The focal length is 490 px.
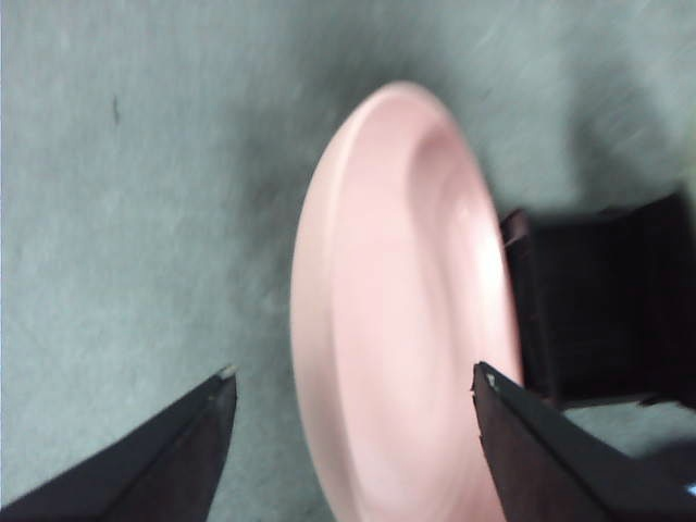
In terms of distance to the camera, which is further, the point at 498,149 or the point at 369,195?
the point at 498,149

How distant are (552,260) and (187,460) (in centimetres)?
25.4

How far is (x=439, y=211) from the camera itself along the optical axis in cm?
26.8

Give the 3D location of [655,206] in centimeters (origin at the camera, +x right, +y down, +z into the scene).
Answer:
(15.3, -2.9, 25.5)

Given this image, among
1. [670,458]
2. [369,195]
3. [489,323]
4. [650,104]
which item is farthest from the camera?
[650,104]

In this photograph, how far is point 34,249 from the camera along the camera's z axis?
0.296m

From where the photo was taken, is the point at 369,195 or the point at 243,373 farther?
the point at 243,373

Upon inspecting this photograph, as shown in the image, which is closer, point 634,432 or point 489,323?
point 489,323

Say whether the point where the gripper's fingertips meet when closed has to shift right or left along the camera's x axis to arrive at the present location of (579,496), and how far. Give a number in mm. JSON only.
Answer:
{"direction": "right", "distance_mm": 33}

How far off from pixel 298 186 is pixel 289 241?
0.035 meters

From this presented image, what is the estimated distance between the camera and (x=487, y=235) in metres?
0.276

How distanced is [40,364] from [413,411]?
0.217m

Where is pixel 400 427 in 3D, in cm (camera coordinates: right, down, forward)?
(2.0, 7.6, 22.7)

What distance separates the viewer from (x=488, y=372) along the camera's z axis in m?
0.115

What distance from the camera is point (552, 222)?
0.308 meters

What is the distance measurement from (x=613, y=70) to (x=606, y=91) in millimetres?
17

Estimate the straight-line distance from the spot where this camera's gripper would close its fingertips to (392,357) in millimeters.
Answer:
112

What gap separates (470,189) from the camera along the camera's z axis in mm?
274

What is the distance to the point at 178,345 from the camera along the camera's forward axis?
29.3cm

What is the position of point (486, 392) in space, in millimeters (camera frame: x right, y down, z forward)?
(29, 29, 110)

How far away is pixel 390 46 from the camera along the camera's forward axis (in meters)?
0.323

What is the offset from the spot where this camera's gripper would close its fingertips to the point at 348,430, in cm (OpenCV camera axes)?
(-0.4, 2.9, 4.9)

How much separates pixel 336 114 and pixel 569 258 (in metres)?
0.169

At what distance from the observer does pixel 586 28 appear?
0.331 meters

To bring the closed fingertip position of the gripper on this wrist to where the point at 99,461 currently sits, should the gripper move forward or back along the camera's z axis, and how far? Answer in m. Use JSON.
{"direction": "back", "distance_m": 0.041}

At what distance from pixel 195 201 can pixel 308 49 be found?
0.401 ft

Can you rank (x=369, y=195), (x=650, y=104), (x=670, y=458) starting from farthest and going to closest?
1. (x=650, y=104)
2. (x=670, y=458)
3. (x=369, y=195)
